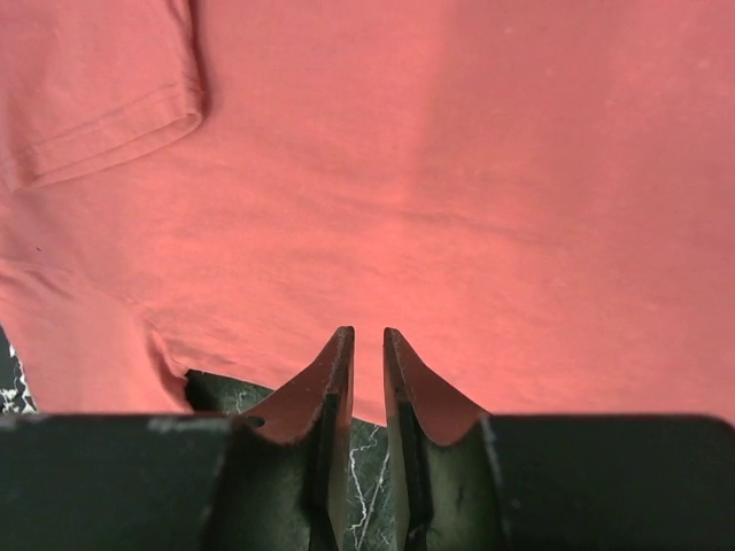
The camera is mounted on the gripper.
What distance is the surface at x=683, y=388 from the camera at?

It's about 23.4 cm away.

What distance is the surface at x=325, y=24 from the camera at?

It's about 23.9 cm away.

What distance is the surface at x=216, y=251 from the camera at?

It's about 30.2 cm away.

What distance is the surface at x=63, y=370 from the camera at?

It's about 38.9 cm away.

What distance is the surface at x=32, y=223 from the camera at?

It's about 34.9 cm away.

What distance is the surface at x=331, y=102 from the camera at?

It's about 25.0 cm away.

